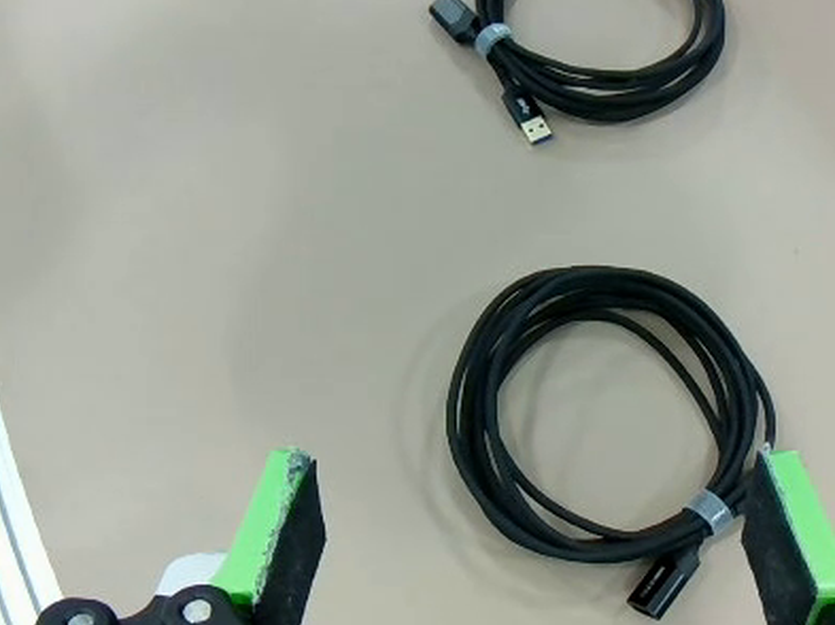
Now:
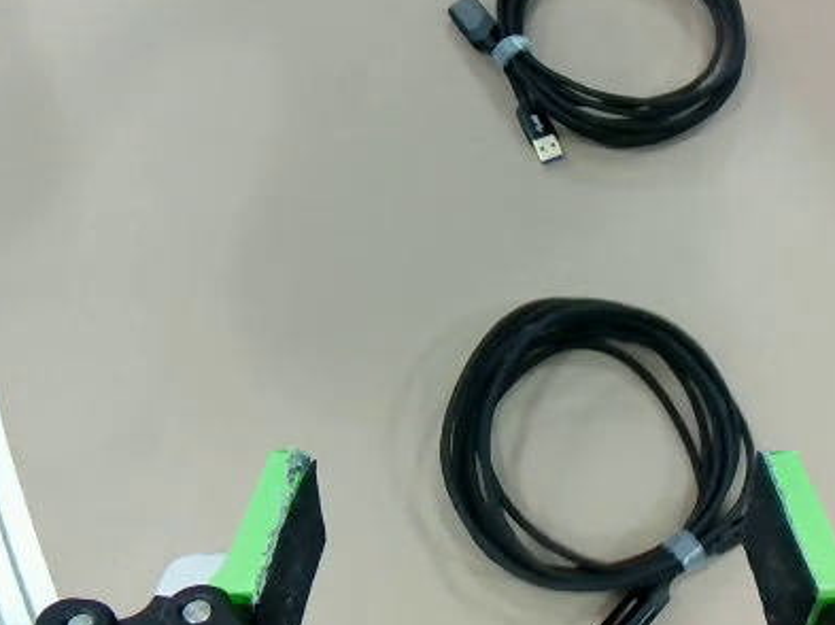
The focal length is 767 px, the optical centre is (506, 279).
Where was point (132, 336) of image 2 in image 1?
[135, 345]
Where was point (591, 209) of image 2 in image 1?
[585, 183]
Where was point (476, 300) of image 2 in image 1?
[476, 281]
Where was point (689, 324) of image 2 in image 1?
[692, 287]
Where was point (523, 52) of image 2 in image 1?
[504, 38]
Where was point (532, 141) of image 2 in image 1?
[519, 124]
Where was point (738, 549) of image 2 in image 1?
hidden
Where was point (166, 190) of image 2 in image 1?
[163, 202]
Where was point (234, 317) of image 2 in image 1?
[235, 317]
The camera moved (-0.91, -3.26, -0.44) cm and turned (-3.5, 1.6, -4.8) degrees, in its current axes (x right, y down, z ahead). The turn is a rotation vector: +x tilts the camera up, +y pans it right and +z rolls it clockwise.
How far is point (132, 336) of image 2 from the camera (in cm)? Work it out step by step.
Match in image 1: (135, 345)
Lens distortion: too large to triangulate
Depth by eye: about 34.5 cm
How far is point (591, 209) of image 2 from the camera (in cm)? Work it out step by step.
Match in image 1: (585, 183)
Lens distortion: small
Corrected for the turn = (585, 183) rotated by (3.5, -1.6, 4.8) degrees = (574, 141)
Parallax in y = 141 - 209 = -68 px
Pixels from centre = 141 - 279 = -138 px
Depth = (focal length * move down - pixels from centre * move ahead) / parallax = (767 * (-3.26) - (-138) * (-0.44)) / (-68) = (-2500.42 - 60.72) / (-68) = -2561.14 / (-68) = 37.7 cm
